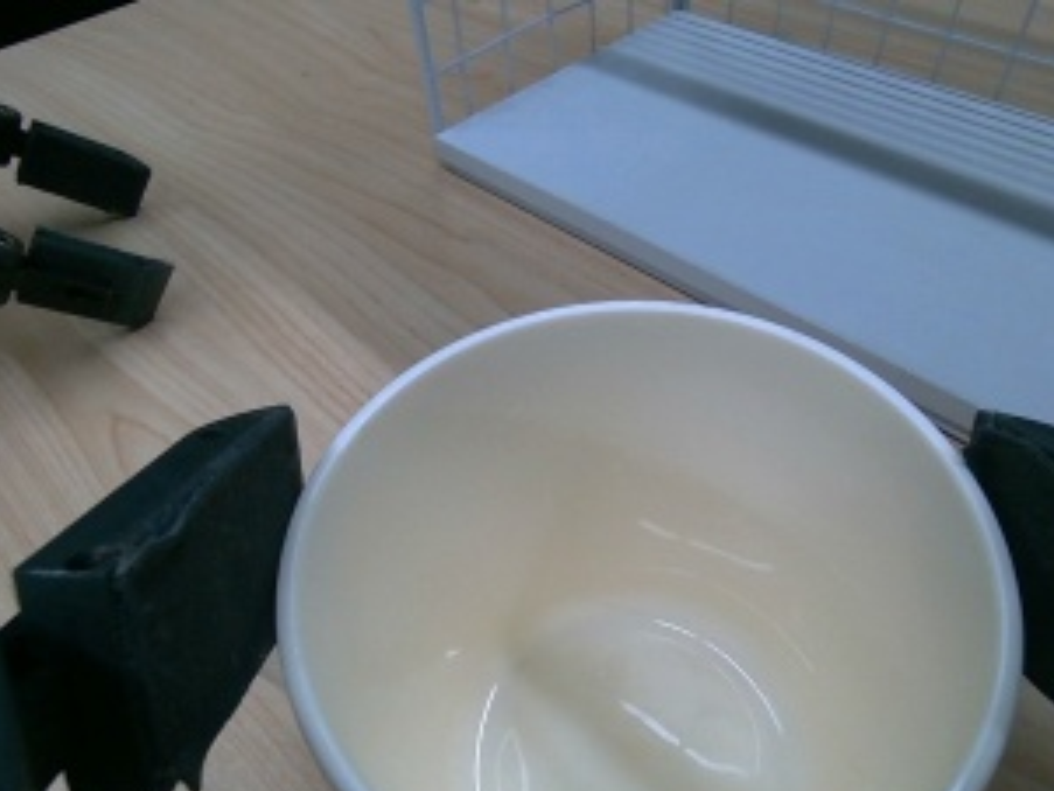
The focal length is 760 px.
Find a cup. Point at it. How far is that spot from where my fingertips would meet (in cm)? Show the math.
Where the fingertips would meet: at (626, 464), depth ≈ 11.2 cm
Cup: at (611, 435), depth ≈ 11.5 cm
Ahead = object depth − fingertip depth = 11.5 − 11.2 = 0.3 cm
Right of the fingertips ≈ -0.2 cm
Down from the fingertips ≈ -0.4 cm
Distance = √(ahead² + right² + down²) = √(0.3² + (-0.2)² + (-0.4)²) = 0.5 cm
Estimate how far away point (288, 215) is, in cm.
29.9
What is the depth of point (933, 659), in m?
0.086
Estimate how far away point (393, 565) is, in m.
0.098
